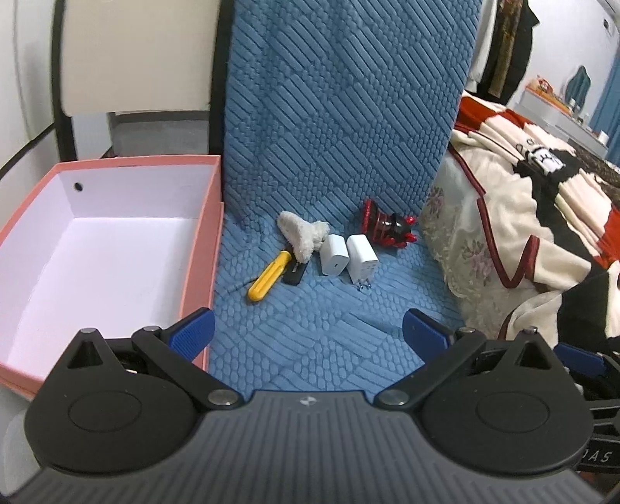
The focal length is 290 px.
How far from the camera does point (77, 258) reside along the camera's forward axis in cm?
35.9

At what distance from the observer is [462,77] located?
0.354m

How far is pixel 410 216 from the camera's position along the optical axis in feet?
1.582

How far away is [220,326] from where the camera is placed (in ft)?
1.095

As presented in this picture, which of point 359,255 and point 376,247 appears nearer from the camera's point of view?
point 359,255

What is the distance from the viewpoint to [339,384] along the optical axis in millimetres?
307

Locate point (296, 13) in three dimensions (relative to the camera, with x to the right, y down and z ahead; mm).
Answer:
(-16, -304, 294)

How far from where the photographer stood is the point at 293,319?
36.1 cm

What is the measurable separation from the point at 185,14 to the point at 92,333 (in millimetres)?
416

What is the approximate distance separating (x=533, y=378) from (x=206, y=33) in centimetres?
45.6

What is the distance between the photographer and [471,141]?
463 millimetres

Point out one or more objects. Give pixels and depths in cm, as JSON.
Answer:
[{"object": "red-black toy", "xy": [385, 229], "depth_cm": 45.9}, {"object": "black stick", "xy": [294, 272], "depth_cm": 40.9}, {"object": "blue quilted seat", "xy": [318, 310], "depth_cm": 37.7}, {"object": "white fluffy toy", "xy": [302, 237], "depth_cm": 41.5}, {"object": "yellow-handled screwdriver", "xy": [267, 276], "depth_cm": 38.2}, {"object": "pink box", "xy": [97, 248], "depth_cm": 38.3}]

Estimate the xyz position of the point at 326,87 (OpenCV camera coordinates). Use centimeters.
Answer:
(2.5, -22.0, 36.7)

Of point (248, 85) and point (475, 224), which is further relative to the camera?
point (475, 224)

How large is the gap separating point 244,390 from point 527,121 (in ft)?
3.044

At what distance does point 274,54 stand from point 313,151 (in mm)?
159

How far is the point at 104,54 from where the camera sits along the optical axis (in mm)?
296

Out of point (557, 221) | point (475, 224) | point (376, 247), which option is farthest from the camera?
point (376, 247)
